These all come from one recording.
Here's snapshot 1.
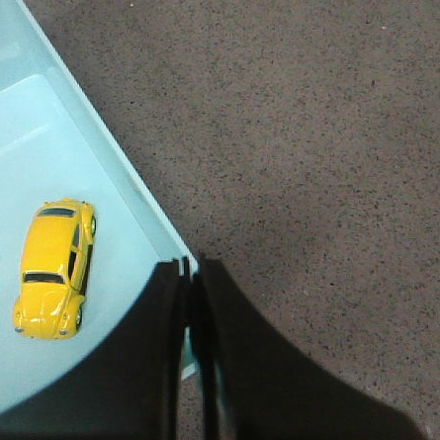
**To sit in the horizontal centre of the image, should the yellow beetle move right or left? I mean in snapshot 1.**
Right

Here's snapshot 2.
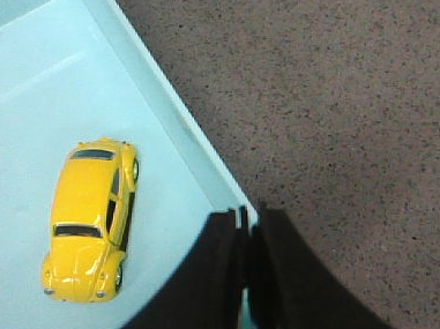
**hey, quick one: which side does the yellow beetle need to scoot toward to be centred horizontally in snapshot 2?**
Right

